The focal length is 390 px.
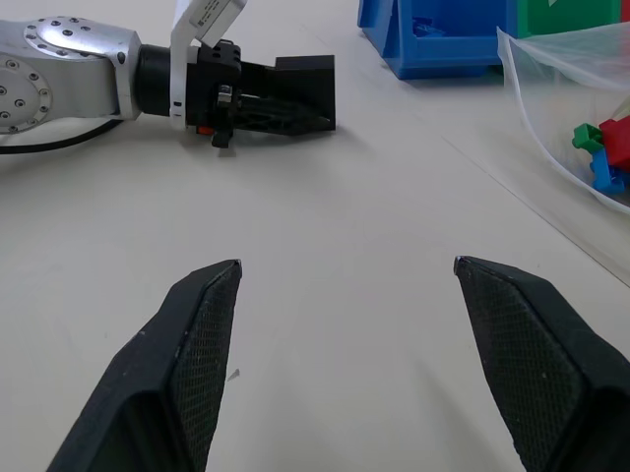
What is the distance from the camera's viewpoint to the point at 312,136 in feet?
1.048

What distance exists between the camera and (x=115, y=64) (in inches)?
10.16

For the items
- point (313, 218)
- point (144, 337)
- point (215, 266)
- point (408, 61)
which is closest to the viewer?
point (144, 337)

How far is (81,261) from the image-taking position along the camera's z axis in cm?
21.8

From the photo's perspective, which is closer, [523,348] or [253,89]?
[523,348]

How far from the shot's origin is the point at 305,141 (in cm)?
31.4

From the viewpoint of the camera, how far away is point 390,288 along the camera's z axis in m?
0.220

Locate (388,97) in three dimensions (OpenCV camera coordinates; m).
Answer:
(0.076, -0.134, 0.377)

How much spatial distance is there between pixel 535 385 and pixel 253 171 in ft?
0.789

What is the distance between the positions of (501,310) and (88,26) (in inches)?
12.10

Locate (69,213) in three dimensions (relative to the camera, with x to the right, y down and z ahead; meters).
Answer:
(-0.151, -0.014, 0.242)

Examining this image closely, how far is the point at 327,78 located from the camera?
0.985ft

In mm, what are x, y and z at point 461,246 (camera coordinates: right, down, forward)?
(96, 7, 246)

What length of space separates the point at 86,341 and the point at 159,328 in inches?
5.79

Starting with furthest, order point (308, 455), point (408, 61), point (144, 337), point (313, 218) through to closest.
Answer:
point (408, 61) > point (313, 218) > point (308, 455) > point (144, 337)

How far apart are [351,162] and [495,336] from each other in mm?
230

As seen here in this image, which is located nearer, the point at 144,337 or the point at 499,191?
the point at 144,337

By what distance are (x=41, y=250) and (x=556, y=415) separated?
0.824 ft

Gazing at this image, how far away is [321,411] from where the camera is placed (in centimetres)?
16.8

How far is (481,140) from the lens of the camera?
0.335 meters

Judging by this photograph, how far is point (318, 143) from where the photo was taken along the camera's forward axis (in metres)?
0.313

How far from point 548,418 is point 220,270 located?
69mm

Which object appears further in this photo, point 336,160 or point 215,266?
point 336,160
